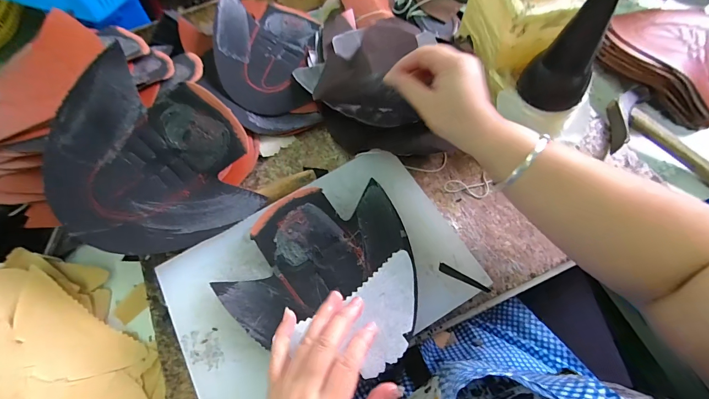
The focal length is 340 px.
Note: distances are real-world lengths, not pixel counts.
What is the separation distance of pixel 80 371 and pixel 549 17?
62.9 centimetres

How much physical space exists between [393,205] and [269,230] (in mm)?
135

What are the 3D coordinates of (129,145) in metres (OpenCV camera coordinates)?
(-0.219, -0.052, 0.322)

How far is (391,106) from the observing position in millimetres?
433

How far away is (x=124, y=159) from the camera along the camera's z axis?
0.324m

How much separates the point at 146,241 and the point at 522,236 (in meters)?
0.409

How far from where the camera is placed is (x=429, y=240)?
0.365 meters

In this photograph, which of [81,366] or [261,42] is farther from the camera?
[261,42]

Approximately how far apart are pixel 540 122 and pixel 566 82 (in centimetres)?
4.9

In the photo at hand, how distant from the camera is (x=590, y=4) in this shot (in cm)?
32.2

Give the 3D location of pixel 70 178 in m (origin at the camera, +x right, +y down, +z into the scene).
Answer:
(-0.268, -0.020, 0.310)

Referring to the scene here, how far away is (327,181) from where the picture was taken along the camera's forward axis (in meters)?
0.399

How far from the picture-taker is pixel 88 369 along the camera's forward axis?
356 millimetres

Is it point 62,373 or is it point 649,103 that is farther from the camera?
point 649,103

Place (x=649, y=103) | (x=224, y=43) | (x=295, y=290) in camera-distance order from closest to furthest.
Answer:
(x=295, y=290)
(x=224, y=43)
(x=649, y=103)

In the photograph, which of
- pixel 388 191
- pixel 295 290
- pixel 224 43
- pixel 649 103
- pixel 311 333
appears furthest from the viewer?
pixel 649 103

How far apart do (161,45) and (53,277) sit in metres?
0.312

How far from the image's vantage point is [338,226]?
1.203 feet

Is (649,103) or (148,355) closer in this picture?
(148,355)

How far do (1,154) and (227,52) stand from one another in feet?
0.879

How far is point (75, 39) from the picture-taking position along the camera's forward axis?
0.388 metres

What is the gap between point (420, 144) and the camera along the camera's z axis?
1.464 ft

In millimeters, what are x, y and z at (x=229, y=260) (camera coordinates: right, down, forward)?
(-135, 66, 364)
